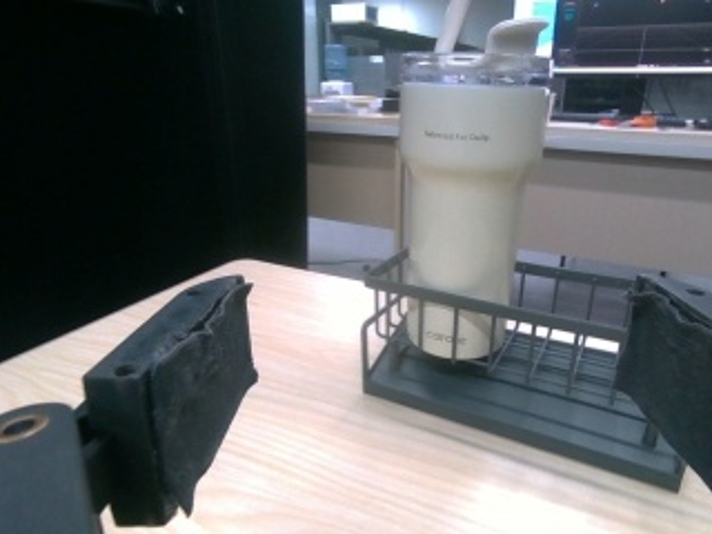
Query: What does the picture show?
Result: A cream tumbler with a clear lid stands in a dark wire rack on a light wooden table, between the black jaws of a gripper.
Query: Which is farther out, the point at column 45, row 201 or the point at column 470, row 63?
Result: the point at column 45, row 201
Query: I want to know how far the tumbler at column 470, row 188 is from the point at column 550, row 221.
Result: 54 in
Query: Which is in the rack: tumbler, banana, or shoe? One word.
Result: Tumbler
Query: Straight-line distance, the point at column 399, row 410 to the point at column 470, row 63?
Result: 10 in
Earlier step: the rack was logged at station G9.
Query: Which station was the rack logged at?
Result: Station G9
